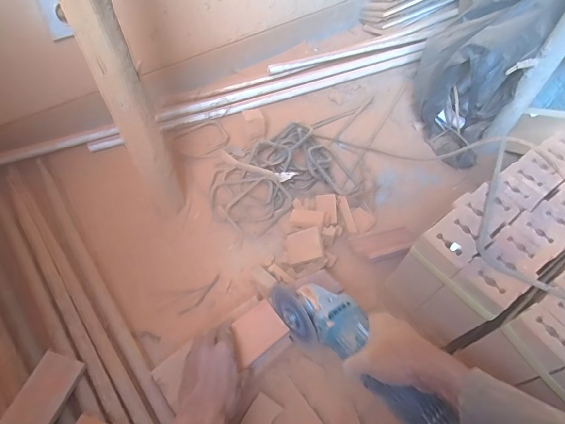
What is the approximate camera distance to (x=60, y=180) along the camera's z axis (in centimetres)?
79.8

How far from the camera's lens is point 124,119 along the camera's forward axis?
0.537m

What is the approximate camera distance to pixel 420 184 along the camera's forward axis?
0.823 metres

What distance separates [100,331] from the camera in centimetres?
60.4

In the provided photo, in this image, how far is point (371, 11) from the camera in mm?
1155

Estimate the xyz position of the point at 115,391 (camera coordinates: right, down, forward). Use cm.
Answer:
(-24.5, 26.4, 55.3)

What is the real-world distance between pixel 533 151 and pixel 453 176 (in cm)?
23.8

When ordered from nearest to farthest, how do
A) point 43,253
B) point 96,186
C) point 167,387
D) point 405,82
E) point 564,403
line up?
point 564,403
point 167,387
point 43,253
point 96,186
point 405,82

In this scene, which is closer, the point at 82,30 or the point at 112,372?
the point at 82,30

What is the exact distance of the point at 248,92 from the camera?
94.4cm

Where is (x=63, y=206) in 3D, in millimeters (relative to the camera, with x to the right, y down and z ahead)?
(-442, -11, 760)

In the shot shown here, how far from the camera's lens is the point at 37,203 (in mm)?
749

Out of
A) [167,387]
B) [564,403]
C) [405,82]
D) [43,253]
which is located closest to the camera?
[564,403]

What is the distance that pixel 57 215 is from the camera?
2.439 ft

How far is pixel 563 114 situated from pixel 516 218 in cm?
42.8

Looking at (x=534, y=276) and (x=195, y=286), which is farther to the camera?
(x=195, y=286)

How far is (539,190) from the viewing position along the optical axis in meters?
0.547

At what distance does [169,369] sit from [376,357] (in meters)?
0.313

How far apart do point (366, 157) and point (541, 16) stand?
408mm

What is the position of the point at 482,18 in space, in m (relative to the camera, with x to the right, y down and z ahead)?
(0.438, -0.425, 0.832)

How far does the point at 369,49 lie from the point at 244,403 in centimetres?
93.4

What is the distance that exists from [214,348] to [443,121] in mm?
704

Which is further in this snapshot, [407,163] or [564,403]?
[407,163]
